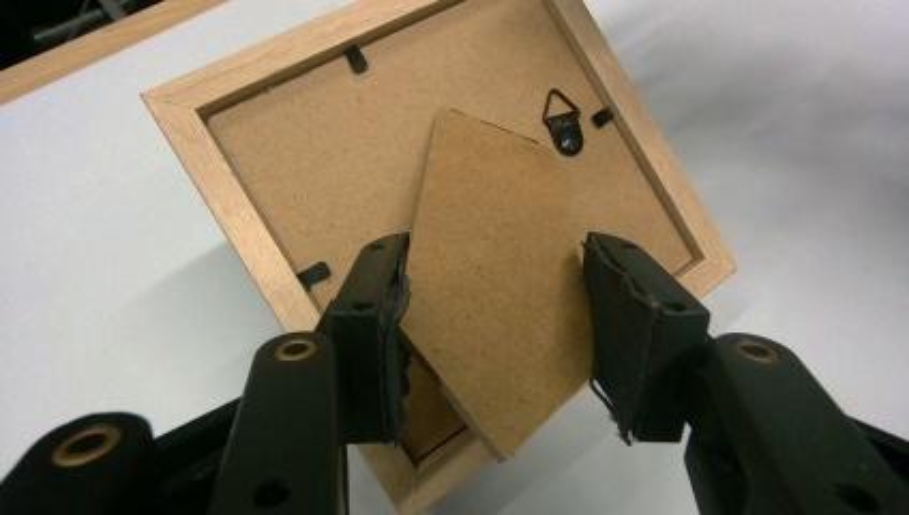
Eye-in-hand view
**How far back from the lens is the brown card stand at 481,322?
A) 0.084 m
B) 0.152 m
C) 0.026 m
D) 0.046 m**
A

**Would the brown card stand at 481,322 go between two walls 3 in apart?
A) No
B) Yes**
B

